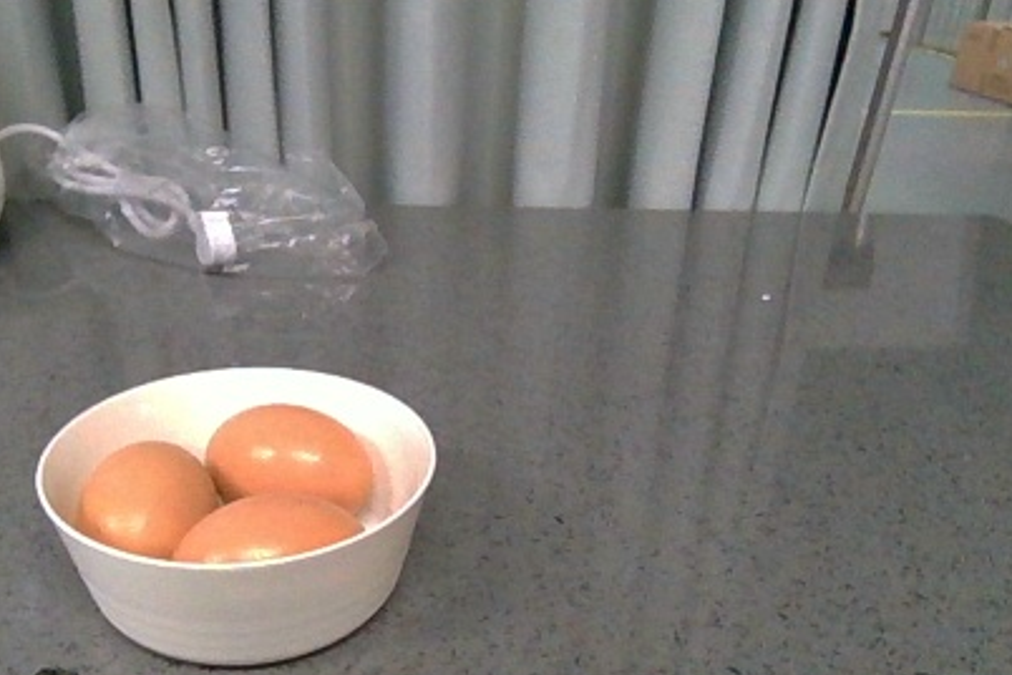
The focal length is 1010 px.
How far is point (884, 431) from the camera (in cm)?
42.4
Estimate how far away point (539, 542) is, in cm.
35.0
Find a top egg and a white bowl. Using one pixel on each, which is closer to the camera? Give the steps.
Top egg: at (278, 447), depth ≈ 32.9 cm
White bowl: at (237, 615), depth ≈ 27.0 cm
Comparison: 27.0 < 32.9
Closer to the camera: white bowl
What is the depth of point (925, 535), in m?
0.36
